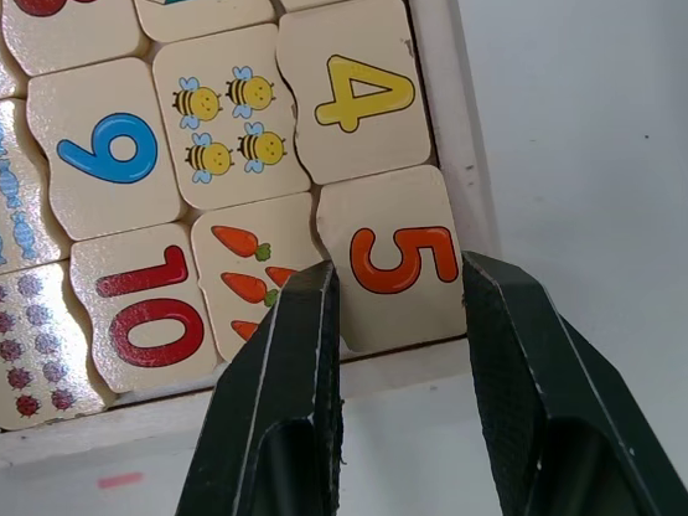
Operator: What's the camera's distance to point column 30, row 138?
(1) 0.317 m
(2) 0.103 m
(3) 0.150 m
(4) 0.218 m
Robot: 2
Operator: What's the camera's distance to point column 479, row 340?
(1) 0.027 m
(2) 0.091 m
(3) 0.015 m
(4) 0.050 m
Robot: 2
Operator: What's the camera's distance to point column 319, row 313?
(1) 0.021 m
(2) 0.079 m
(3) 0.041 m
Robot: 2
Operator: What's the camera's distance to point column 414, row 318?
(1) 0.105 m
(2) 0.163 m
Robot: 1
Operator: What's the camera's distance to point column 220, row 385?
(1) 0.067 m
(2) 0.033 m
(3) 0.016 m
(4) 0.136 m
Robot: 1
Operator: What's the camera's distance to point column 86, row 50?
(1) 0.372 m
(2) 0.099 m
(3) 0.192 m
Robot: 2
